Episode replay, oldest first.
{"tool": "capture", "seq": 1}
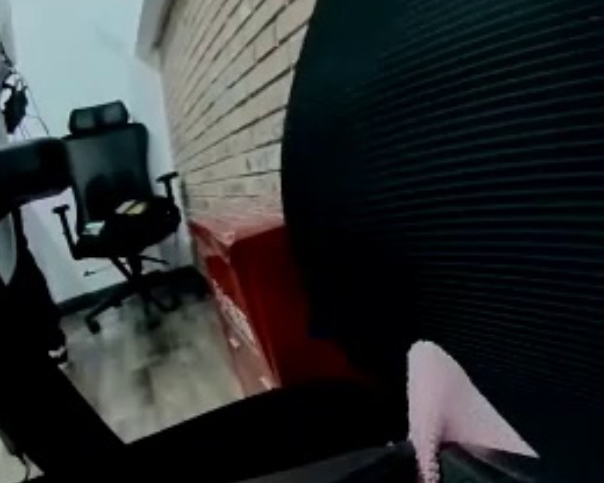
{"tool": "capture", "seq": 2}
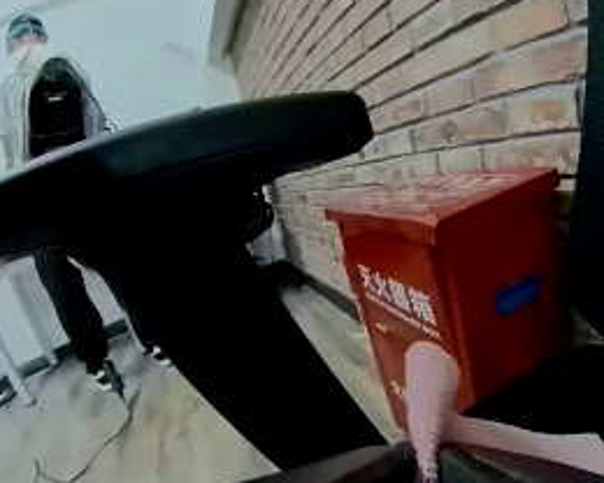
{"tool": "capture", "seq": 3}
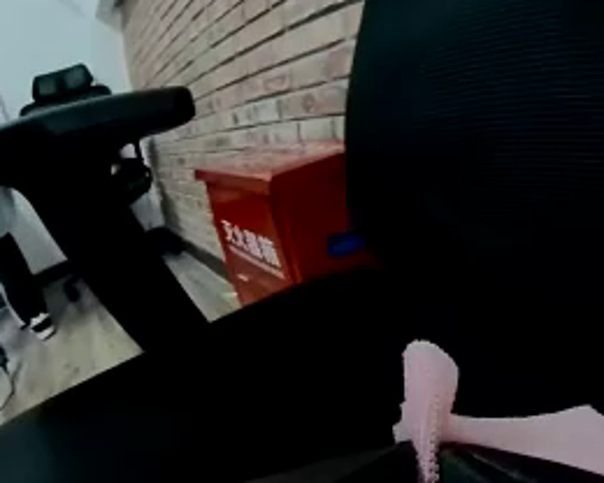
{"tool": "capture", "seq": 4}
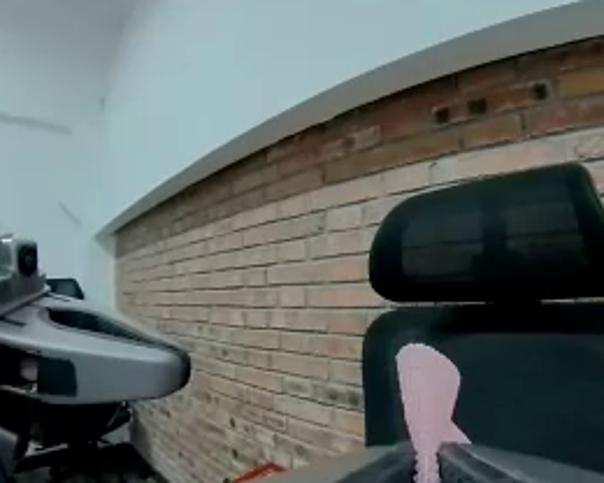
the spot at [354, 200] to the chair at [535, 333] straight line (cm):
51.1
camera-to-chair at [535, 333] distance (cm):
41.0
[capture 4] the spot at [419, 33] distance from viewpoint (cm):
55.4
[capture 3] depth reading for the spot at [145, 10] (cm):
151.5
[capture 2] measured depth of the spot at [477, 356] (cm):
36.1
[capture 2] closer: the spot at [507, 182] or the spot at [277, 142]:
spot at [277, 142]
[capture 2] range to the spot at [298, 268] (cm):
215.7
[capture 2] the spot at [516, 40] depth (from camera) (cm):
36.9
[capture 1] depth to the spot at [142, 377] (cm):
125.4
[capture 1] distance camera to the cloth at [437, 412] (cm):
10.2
